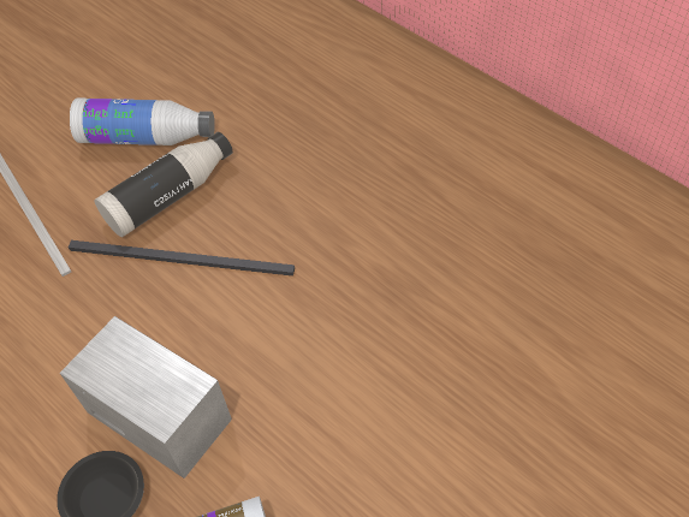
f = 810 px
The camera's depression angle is 55°.
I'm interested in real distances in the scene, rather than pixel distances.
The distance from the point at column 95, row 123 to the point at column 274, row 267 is 28.2 centimetres.
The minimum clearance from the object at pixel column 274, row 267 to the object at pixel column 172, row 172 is 1.0 centimetres.
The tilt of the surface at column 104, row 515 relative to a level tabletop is 0°.
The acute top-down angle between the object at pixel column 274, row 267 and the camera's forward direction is 78°.
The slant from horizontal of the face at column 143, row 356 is 0°.
